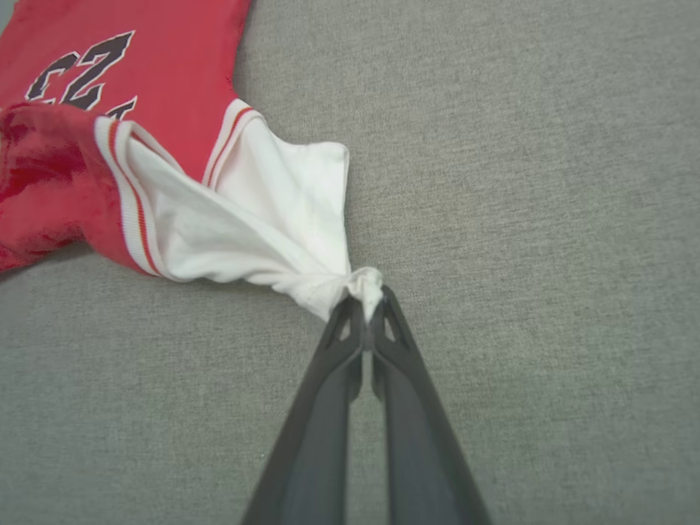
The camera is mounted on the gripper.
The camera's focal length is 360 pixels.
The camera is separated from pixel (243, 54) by twenty-two centimetres.
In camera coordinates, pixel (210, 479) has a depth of fourteen centimetres.
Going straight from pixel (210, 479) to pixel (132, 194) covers thirteen centimetres.
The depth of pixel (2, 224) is nineteen centimetres.
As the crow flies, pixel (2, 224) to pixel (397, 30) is twenty-four centimetres.
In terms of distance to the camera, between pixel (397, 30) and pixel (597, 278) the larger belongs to pixel (397, 30).
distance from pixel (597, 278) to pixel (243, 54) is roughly twenty-two centimetres
